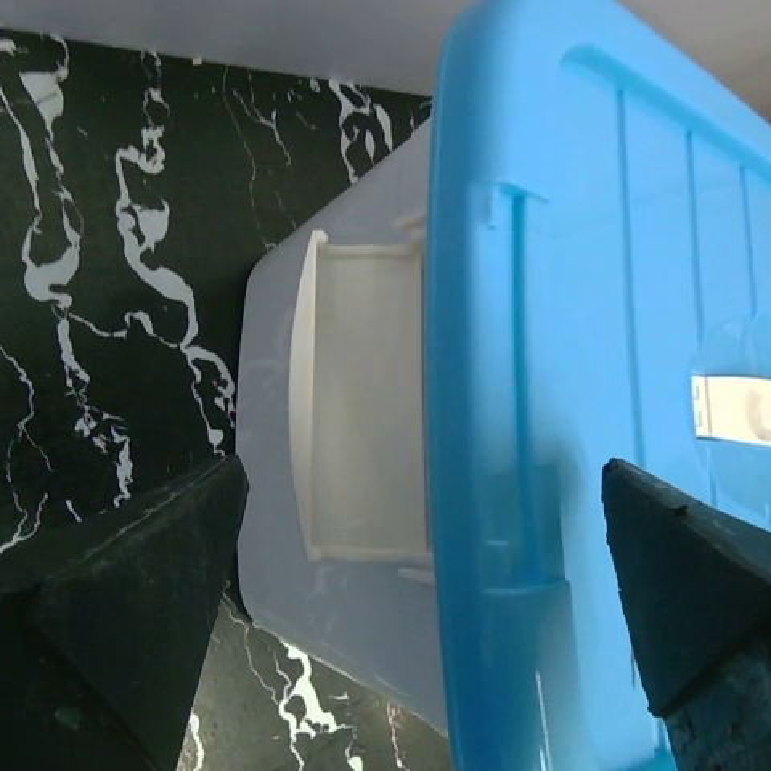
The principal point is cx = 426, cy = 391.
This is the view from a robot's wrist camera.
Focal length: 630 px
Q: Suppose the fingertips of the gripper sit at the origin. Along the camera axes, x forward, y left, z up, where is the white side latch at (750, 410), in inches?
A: (3.0, -4.7, 0.5)
